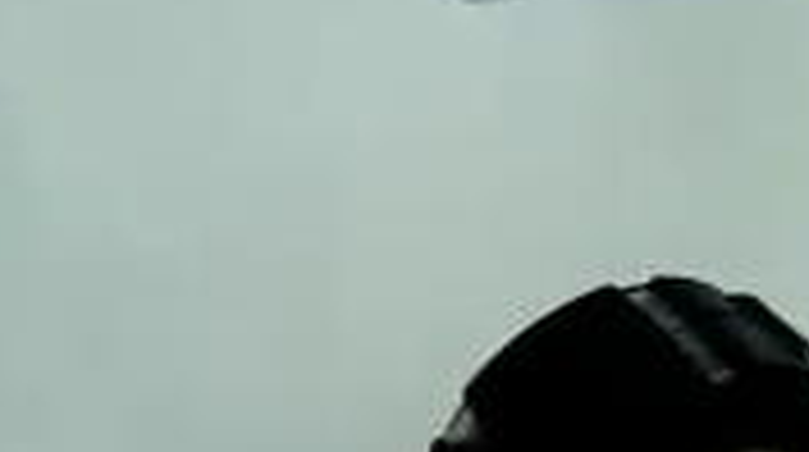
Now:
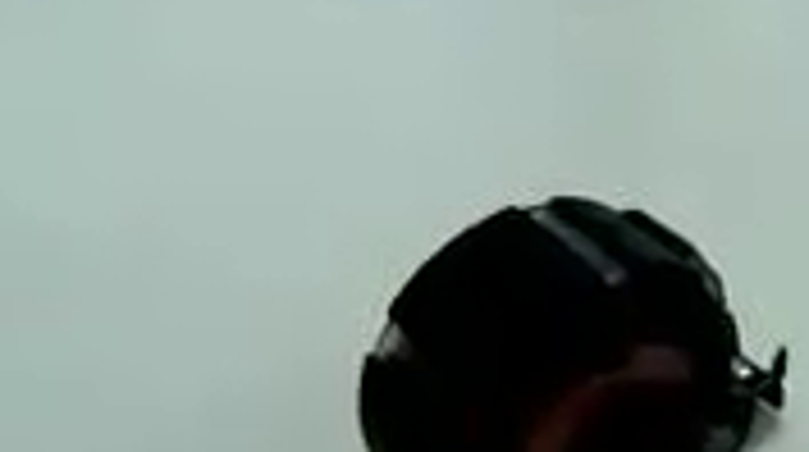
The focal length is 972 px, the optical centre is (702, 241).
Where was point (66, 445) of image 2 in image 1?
out of view
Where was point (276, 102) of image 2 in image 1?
[362, 129]
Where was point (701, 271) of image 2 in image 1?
out of view
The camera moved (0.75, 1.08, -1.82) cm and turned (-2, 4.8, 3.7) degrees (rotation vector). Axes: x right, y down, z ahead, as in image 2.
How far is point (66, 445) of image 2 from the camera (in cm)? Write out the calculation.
Match in image 1: out of view, so can't triangulate
Depth ≈ 24.1 cm
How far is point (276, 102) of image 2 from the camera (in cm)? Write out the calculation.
Match in image 1: (362, 129)
Lens distortion: too large to triangulate
Depth ≈ 41.2 cm
